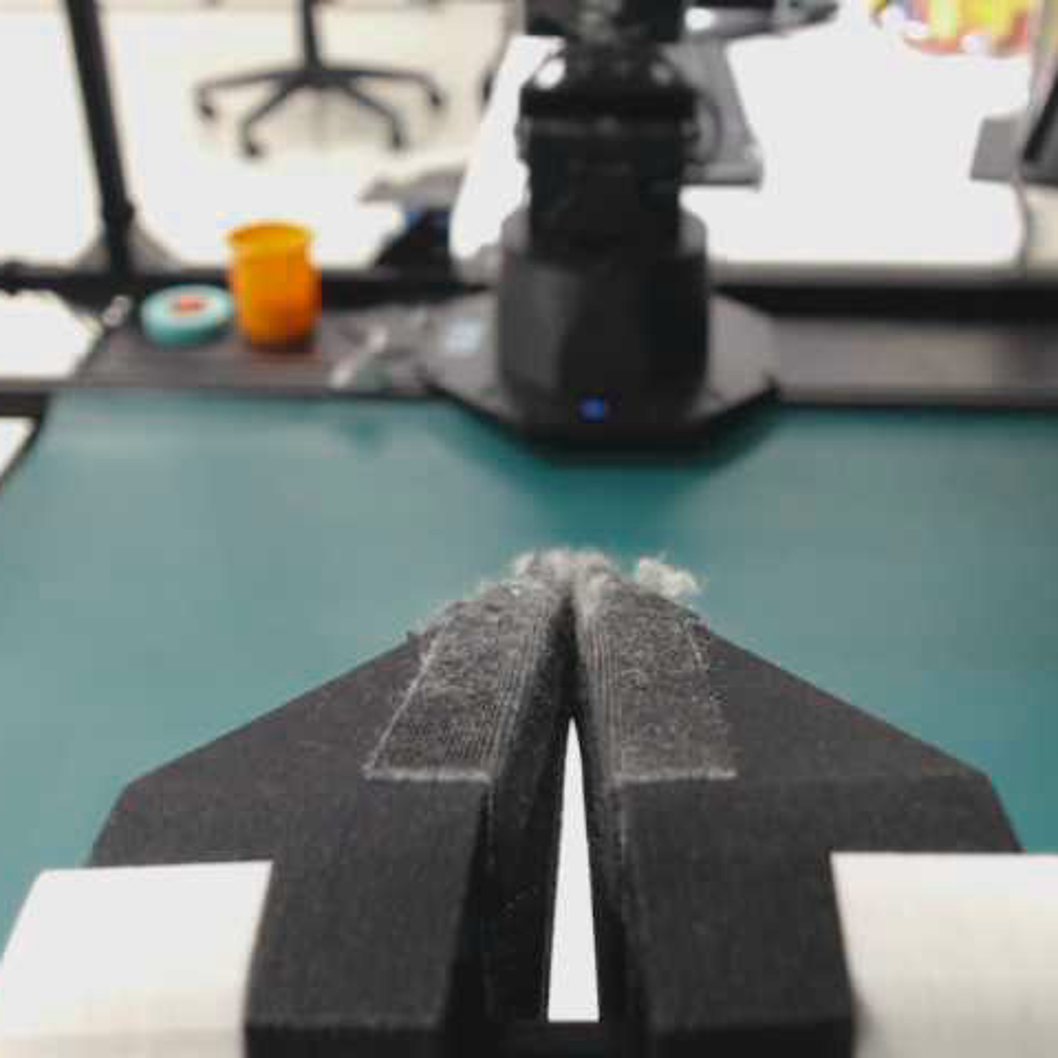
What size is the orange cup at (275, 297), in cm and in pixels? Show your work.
Physical span ~ 9.1 cm
Endpoints: (269, 222), (280, 345)
Span in pixels = sqrt((280 - 269)**2 + (345 - 222)**2) = 123 px
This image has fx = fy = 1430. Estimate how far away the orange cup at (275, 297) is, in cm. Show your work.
Depth = focal length * physical span / span in pixels = 1430 * 9.1 / 123 = 105.8 cm
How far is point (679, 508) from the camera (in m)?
0.776
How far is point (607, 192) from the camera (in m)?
0.847
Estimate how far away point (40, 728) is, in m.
0.598
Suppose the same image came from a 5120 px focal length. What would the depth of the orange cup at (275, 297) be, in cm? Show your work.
Depth = focal length * physical span / span in pixels = 5120 * 9.1 / 123 = 378.8 cm
